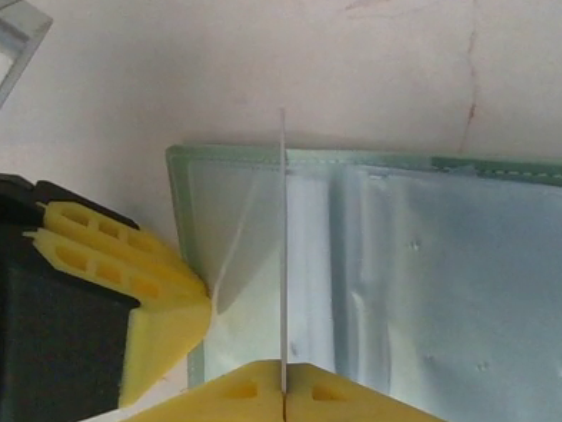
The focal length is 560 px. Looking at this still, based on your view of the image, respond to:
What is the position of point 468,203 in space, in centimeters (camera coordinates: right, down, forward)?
(4.3, -0.2, 12.8)

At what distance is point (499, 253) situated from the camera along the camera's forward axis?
124 mm

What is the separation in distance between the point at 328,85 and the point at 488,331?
0.246 feet

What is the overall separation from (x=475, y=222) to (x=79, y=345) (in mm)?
110

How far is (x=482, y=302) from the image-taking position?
0.423ft

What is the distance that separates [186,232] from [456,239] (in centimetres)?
10.5

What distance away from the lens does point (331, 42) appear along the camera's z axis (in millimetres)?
150

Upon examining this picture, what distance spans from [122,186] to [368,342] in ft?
0.414

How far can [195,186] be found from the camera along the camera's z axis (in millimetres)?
199

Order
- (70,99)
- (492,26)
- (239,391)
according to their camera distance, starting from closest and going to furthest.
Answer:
(239,391)
(492,26)
(70,99)

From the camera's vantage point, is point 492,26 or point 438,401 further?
point 438,401

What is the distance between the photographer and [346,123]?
151 mm

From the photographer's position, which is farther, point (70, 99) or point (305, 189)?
point (70, 99)

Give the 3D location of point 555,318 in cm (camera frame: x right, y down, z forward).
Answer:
(5.7, 2.2, 11.7)

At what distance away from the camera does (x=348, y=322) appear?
0.529 feet

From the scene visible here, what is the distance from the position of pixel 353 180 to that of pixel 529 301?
0.054 metres

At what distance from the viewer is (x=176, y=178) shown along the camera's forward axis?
20.4 centimetres

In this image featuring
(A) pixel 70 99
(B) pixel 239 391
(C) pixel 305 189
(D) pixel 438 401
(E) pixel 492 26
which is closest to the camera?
(B) pixel 239 391

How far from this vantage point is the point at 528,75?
117 millimetres

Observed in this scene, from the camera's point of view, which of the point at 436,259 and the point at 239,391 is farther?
the point at 436,259

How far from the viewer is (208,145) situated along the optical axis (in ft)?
0.627

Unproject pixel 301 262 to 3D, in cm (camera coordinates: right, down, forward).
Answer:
(0.6, 1.5, 17.0)

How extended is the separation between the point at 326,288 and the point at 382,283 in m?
0.020
